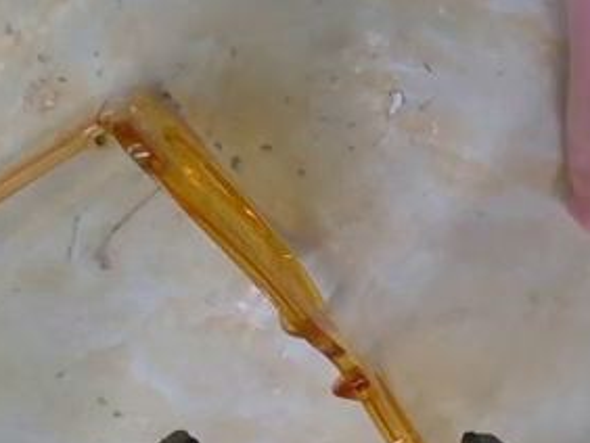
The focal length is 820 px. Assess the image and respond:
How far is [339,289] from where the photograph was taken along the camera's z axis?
0.210 m

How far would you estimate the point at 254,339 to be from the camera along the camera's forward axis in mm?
213

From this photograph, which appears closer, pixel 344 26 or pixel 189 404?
pixel 344 26

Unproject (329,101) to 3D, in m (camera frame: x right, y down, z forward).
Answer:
(0.008, -0.027, 0.193)

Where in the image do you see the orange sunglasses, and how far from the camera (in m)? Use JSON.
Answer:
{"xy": [252, 226], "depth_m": 0.191}

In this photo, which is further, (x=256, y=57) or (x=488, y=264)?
(x=488, y=264)

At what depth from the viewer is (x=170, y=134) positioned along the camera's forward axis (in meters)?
0.190

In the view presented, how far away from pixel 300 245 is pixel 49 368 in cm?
7.2

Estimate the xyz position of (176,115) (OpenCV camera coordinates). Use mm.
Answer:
(-26, -23, 192)

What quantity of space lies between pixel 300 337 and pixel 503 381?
0.196 feet

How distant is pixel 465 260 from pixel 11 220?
111mm

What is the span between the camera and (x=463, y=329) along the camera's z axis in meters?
0.216

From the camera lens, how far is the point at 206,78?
0.623 ft

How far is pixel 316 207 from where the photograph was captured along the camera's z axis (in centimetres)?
20.2

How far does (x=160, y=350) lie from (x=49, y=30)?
8.0 centimetres

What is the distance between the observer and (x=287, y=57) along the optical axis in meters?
0.189

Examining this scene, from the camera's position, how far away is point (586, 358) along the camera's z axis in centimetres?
22.2
